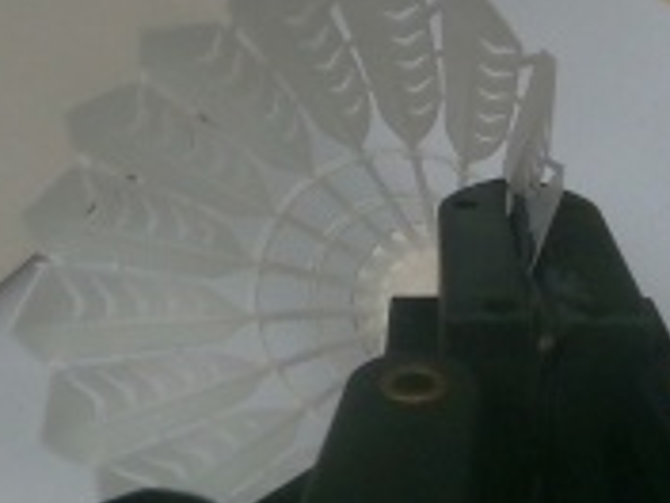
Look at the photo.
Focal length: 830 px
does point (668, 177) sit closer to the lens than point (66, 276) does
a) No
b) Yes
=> a
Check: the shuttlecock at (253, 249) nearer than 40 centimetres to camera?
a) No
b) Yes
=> b
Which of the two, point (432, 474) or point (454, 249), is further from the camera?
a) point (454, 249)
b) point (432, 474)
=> a
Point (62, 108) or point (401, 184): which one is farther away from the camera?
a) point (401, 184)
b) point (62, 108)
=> b
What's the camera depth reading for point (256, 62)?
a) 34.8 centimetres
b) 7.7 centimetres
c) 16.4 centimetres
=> c
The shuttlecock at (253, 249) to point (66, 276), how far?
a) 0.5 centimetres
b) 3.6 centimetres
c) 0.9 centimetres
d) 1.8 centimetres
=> b
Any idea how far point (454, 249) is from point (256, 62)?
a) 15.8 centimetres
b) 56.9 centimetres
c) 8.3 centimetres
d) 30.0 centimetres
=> c
